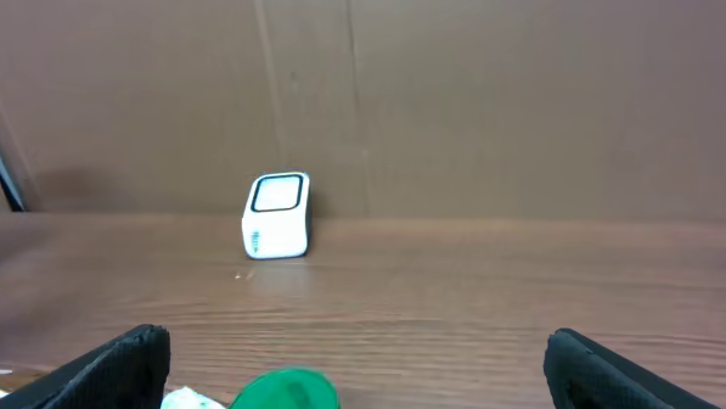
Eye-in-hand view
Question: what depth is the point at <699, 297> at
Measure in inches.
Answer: 15.7in

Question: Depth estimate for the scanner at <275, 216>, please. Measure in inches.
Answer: 21.5in

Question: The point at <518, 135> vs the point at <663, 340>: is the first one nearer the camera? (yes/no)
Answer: No

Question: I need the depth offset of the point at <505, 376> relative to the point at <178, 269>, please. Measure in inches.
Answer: -8.7in

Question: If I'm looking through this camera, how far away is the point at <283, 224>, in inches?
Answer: 21.2in

